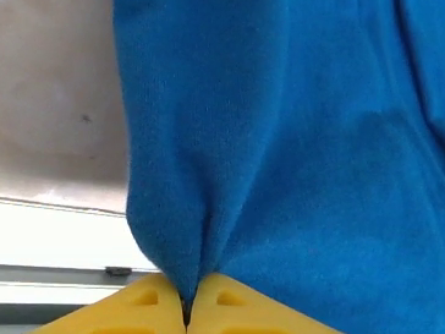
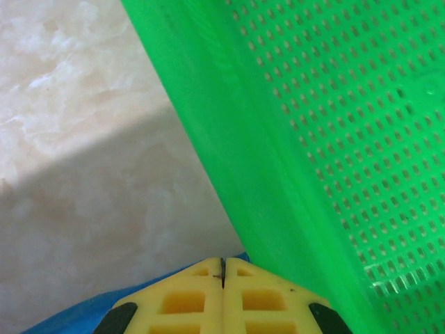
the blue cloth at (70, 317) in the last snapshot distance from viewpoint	19 cm
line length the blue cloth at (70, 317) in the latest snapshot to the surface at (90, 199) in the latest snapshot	8 cm
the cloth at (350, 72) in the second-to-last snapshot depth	20 cm
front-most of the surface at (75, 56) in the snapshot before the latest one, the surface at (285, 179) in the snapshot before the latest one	The surface at (75, 56) in the snapshot before the latest one
